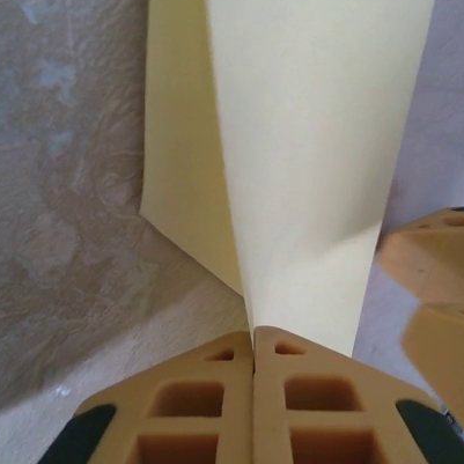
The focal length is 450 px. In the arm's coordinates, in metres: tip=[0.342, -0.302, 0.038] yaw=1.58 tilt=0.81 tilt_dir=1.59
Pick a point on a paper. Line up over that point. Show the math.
Paper: pixel (310, 107)
Spot straight below the gripper: (189, 302)
Offset right in the image ≈ 0.037 m
Offset up in the image ≈ 0.041 m
Image right, in the arm's axes = (cos(yaw), sin(yaw)) = (cos(1.58), sin(1.58)) = (-0.009, 1.000)
Image up, in the arm's axes = (-sin(yaw), cos(yaw)) = (-1.000, -0.009)
Move = offset right * image right + offset up * image up = 0.037 * (-0.009, 1.000) + 0.041 * (-1.000, -0.009) = (-0.041, 0.037) m
Target = tip + move = (0.342, -0.302) + (-0.041, 0.037) = (0.301, -0.265) m
Distance to move = sqrt((-0.041)^2 + 0.037^2) = 0.055 m
Lined up already (within 0.02 m)? 0.055 >= 0.02, so no
